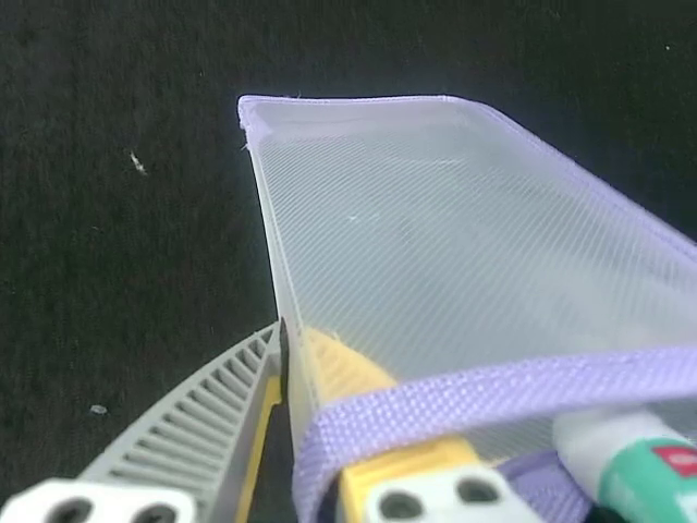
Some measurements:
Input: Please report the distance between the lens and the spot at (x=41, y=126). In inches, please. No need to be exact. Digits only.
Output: 10
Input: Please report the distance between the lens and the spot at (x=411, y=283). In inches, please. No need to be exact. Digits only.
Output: 8
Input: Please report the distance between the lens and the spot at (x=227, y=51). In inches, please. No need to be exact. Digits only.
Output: 10
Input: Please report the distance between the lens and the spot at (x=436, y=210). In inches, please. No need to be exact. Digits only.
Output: 9
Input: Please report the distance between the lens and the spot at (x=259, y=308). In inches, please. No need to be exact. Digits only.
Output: 10
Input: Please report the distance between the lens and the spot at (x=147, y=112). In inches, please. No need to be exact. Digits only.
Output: 10
